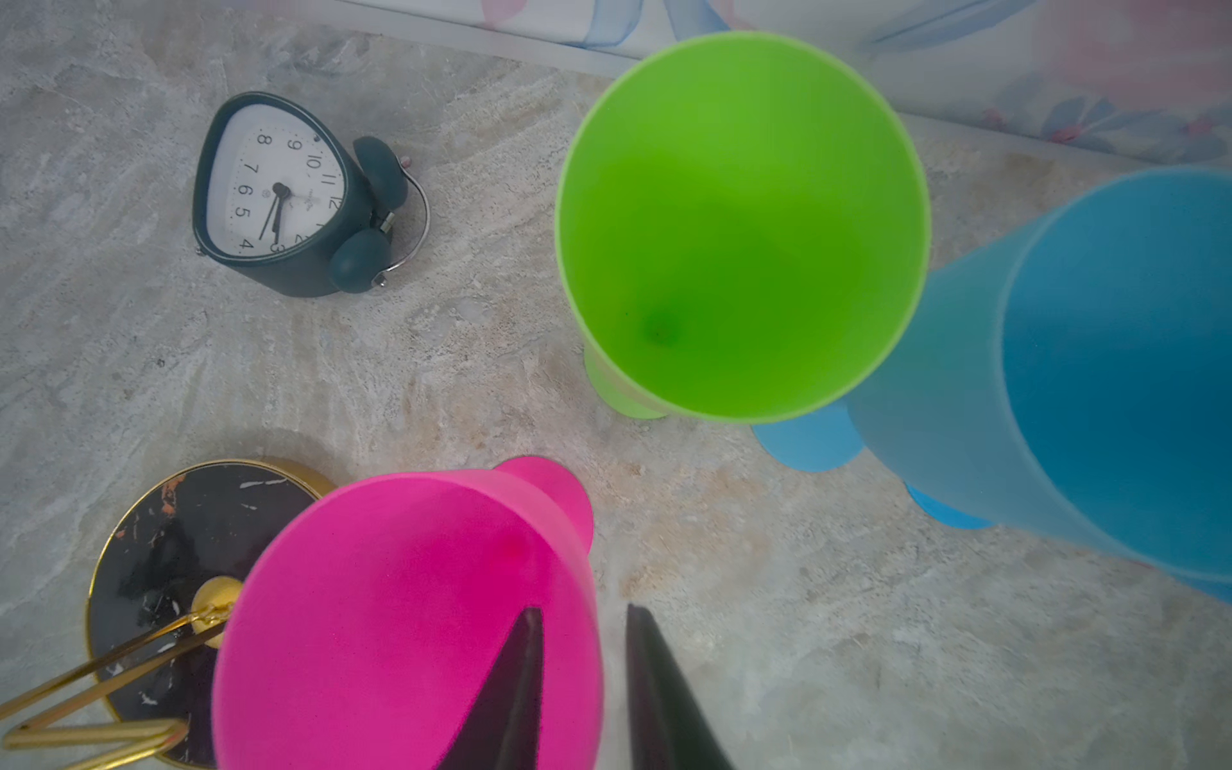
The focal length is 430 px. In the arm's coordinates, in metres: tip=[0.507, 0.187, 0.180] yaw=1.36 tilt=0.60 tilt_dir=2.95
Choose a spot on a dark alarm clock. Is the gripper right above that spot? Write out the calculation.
Dark alarm clock: pixel (292, 210)
Spot straight below the gripper: (578, 630)
Error right in the picture ≈ -0.148 m
Error up in the picture ≈ 0.149 m
Picture right, in the arm's axes = (cos(yaw), sin(yaw)) = (cos(1.36), sin(1.36)) = (0.209, 0.978)
Picture up, in the arm's axes = (-sin(yaw), cos(yaw)) = (-0.978, 0.209)
Move = error right × picture right + error up × picture up = -0.148 × (0.209, 0.978) + 0.149 × (-0.978, 0.209) = (-0.177, -0.114) m
New position = tip + move = (0.507, 0.187) + (-0.177, -0.114) = (0.330, 0.073) m
Distance to move = √((-0.177)² + (-0.114)²) = 0.211 m
Lined up (within 0.02 m)? 0.211 ≥ 0.02, so no
